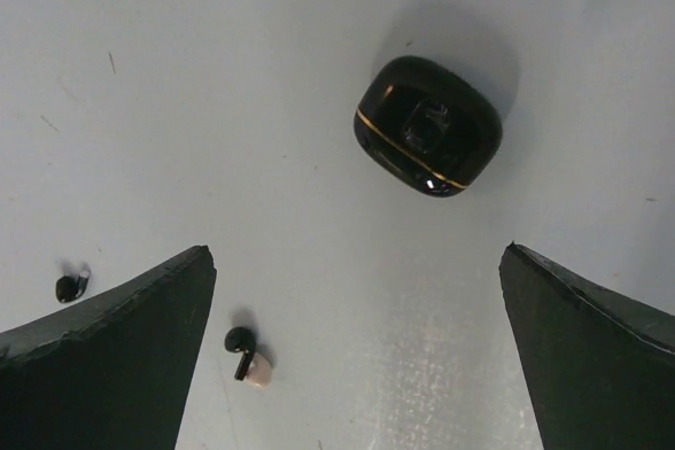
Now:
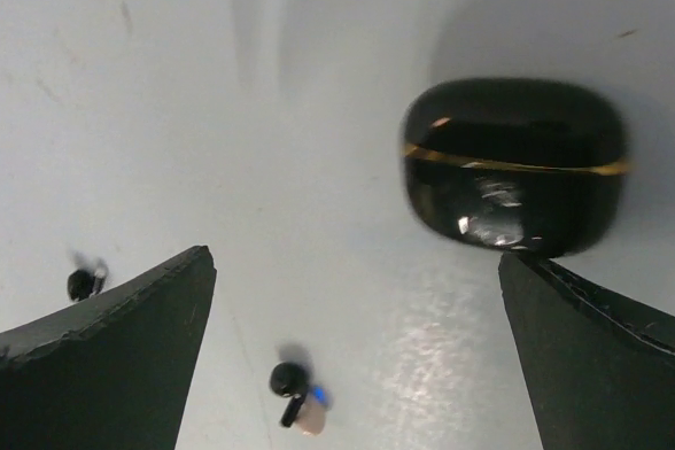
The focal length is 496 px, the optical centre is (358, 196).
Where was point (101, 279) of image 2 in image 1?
[85, 280]
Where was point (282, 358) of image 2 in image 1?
[234, 323]
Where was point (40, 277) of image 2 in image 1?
[29, 293]
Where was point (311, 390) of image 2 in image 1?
[259, 349]
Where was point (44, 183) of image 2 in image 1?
[40, 201]
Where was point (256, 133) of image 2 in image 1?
[205, 135]
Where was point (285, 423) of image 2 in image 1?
[238, 376]
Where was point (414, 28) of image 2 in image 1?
[298, 52]
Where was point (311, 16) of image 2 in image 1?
[236, 51]
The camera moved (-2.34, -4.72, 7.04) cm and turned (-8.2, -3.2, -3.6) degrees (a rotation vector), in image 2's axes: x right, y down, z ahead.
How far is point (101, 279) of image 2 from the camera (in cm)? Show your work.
In image 1: (85, 280)
Lens distortion: small
With the camera's turn undone = (85, 280) rotated by (8.2, 3.2, 3.6) degrees = (121, 191)
Shift in y = 191 - 279 = -88 px
Pixels from centre = 191 - 196 = -5 px
Depth = (focal length * move down - pixels from centre * move ahead) / shift = (496 * (-4.72) - (-5) * 7.04) / (-88) = (-2341.12 - (-35.2)) / (-88) = -2305.92 / (-88) = 26.2 cm
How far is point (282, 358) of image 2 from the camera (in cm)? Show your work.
In image 1: (234, 323)
Lens distortion: small
With the camera's turn undone = (234, 323) rotated by (8.2, 3.2, 3.6) degrees = (260, 242)
Shift in y = 242 - 358 = -116 px
Pixels from centre = 242 - 196 = 46 px
Depth = (focal length * move down - pixels from centre * move ahead) / shift = (496 * (-4.72) - 46 * 7.04) / (-116) = (-2341.12 - 323.84) / (-116) = -2664.96 / (-116) = 23.0 cm
